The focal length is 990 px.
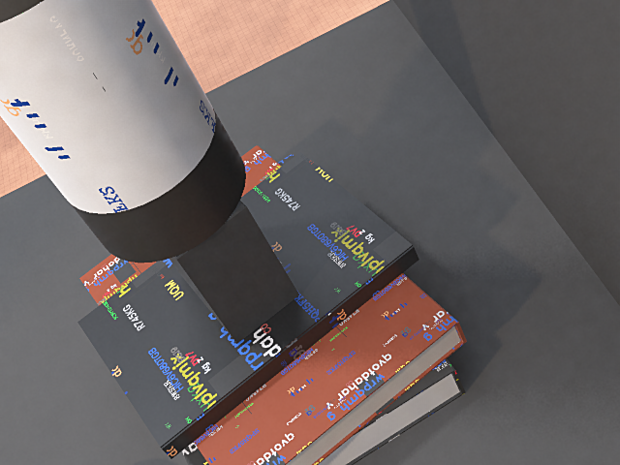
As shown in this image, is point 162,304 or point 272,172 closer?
point 162,304

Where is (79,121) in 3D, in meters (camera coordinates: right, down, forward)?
(-0.101, -0.049, 0.434)

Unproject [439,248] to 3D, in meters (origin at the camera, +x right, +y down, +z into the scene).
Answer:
(0.082, 0.010, 0.628)

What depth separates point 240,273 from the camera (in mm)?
531

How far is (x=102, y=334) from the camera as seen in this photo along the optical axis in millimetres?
600

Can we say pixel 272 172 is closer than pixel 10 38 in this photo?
No

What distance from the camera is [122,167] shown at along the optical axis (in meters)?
0.456

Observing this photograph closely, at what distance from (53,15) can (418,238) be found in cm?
31.1

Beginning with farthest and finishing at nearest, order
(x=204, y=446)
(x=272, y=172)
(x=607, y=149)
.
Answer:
(x=272, y=172), (x=204, y=446), (x=607, y=149)

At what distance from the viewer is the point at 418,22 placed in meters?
0.745

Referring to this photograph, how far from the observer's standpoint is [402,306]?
551mm

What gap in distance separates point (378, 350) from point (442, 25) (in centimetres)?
24.4

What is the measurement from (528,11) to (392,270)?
0.174 metres

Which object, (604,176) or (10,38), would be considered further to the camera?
(604,176)

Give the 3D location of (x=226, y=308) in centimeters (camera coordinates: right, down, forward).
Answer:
(-4.6, 4.2, 53.8)

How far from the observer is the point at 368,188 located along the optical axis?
0.684 meters

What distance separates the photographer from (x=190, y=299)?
0.593 metres

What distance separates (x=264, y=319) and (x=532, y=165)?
18.9cm

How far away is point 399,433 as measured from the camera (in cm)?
55.1

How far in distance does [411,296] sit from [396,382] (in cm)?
5.0

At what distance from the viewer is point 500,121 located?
0.629m

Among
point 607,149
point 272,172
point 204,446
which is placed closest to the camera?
point 607,149

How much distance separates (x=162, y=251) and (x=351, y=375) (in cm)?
12.3
